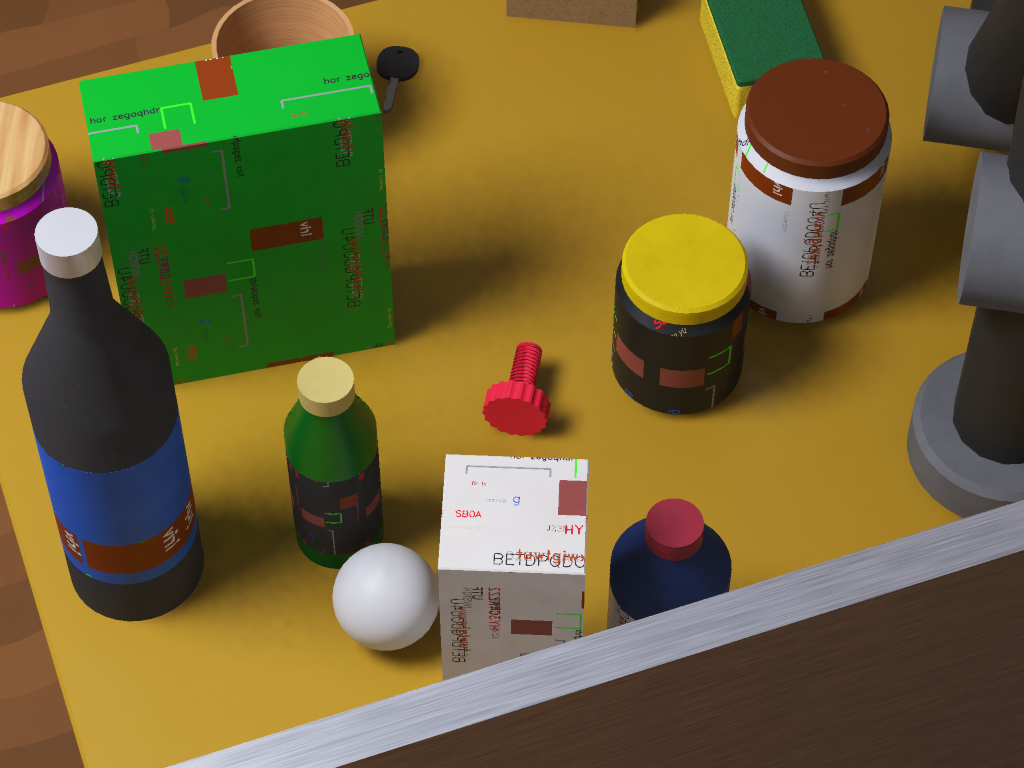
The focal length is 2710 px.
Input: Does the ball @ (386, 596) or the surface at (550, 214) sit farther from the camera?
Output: surface at (550, 214)
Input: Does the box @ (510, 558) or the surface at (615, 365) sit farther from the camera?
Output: surface at (615, 365)
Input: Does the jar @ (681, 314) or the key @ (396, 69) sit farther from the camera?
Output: key
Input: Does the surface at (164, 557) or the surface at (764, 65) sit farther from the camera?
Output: surface at (764, 65)
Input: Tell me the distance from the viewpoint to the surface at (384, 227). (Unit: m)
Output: 1.54
